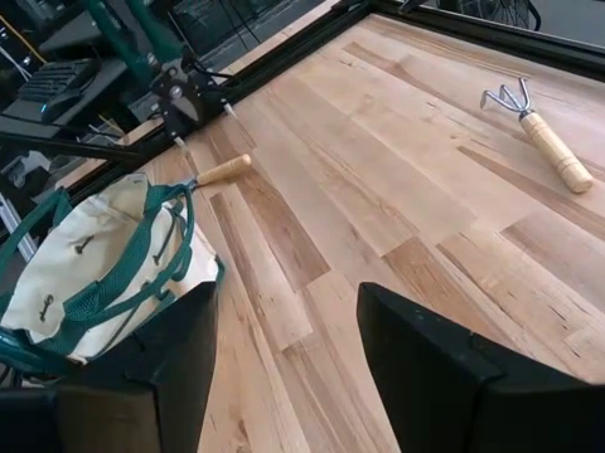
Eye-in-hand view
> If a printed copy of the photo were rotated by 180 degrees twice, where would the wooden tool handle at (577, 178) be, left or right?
Right.
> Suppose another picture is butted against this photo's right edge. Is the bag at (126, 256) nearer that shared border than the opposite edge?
No.
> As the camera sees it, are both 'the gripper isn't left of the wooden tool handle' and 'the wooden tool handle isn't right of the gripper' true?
No.
